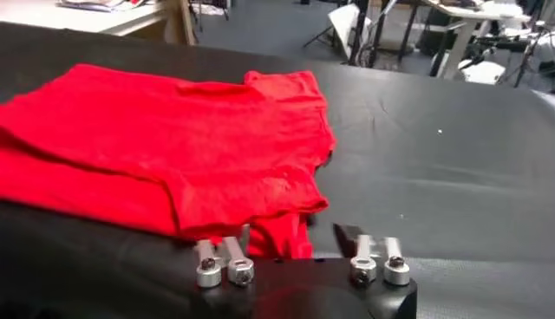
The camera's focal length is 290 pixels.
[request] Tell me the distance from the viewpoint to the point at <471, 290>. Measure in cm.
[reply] 25.5
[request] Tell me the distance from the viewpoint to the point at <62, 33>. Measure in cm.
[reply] 74.8
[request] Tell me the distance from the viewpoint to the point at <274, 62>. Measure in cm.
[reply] 65.8
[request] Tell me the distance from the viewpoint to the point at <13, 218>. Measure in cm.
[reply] 29.2
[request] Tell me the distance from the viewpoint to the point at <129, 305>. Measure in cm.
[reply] 24.3
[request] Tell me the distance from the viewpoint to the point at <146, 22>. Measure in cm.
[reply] 107.7
